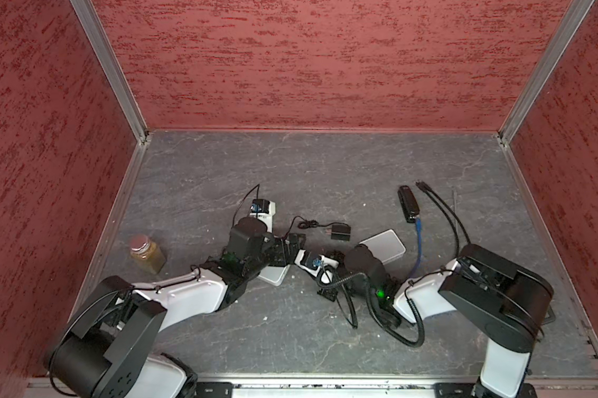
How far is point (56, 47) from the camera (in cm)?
85.8
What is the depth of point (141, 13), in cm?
96.8
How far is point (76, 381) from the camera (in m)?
0.432
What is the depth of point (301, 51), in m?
1.037
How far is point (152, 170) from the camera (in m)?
1.149
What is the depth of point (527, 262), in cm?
95.9
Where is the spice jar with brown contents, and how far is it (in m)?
(150, 253), 0.870 m
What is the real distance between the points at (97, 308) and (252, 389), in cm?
44.4
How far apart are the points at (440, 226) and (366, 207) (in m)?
0.202
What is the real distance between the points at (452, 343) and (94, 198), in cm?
95.3
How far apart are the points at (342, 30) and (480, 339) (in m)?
0.801
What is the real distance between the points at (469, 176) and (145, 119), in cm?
103.2
